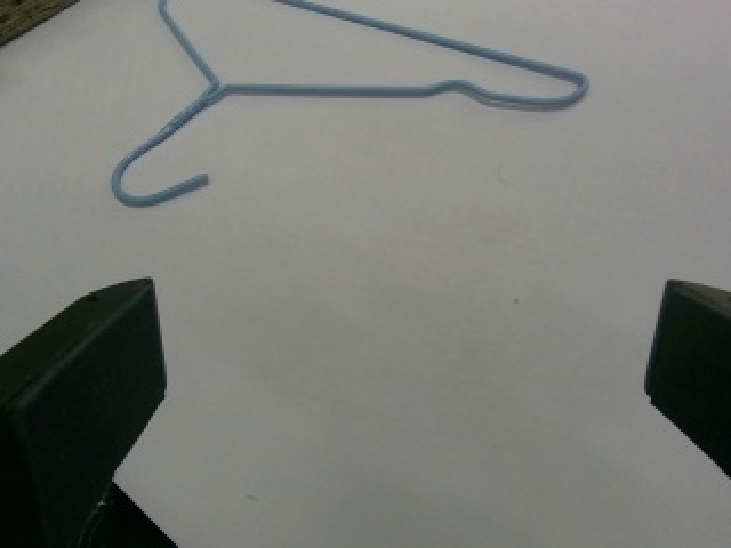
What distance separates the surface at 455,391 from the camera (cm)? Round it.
Looks like 19 centimetres.
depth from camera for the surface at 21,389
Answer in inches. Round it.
I'd say 2 inches.
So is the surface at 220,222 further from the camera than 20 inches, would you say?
no
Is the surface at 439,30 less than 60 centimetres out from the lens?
yes
